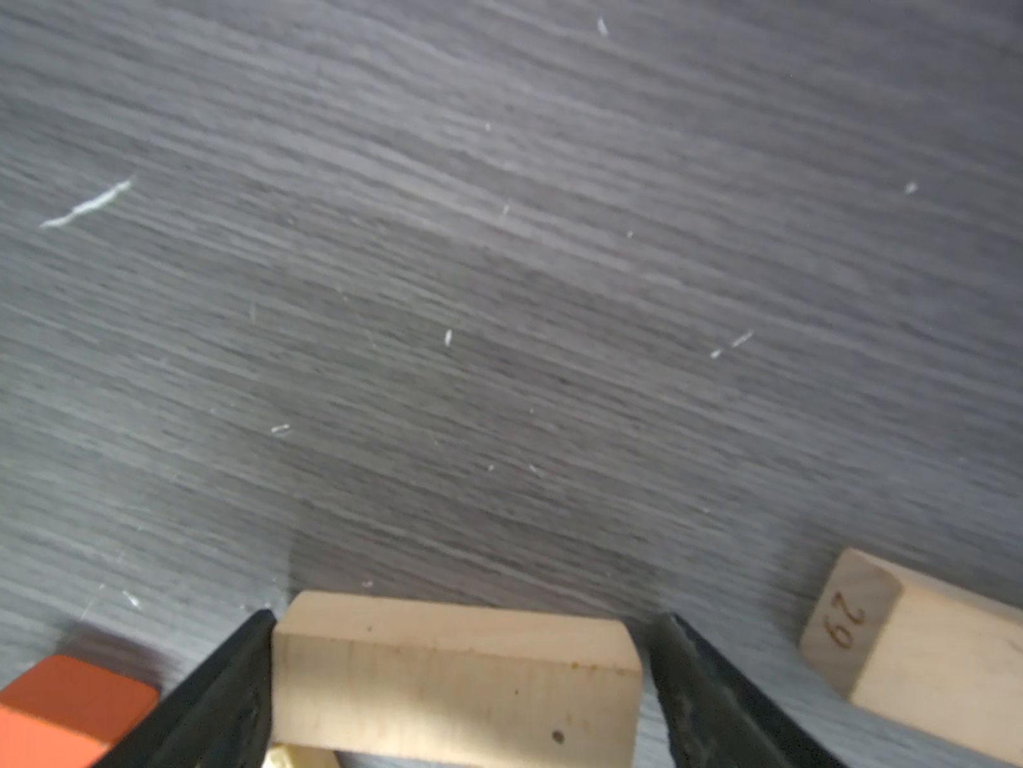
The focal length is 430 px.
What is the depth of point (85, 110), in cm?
9.1
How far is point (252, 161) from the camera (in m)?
0.089
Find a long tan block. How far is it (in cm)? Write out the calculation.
Location: (402, 678)
Opposite edges: (273, 666), (639, 702)
Span in pixels = √((639 - 273)² + (702 - 666)²) = 368 px
Physical span ≈ 7.0 cm
Distance from the camera = focal length × physical span / span in pixels = 430 × 7.0 / 368 = 8.2 cm
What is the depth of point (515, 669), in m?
0.080
